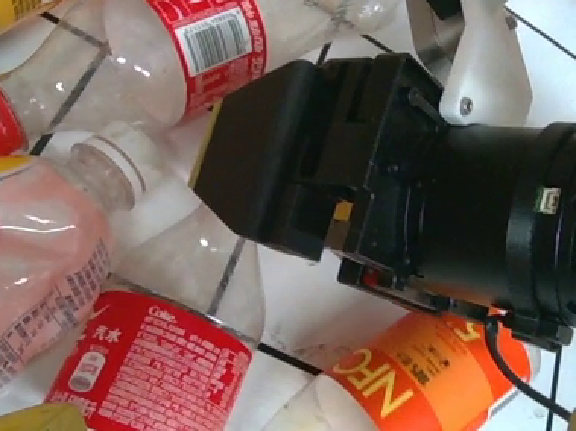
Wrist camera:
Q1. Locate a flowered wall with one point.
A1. I can't see the flowered wall here.

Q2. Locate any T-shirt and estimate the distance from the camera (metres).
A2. This photo doesn't show any T-shirt.

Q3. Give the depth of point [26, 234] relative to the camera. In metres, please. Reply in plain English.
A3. 0.194 metres from the camera.

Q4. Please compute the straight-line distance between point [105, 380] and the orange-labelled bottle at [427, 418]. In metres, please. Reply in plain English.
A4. Somewhere around 0.120 metres.

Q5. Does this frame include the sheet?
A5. no

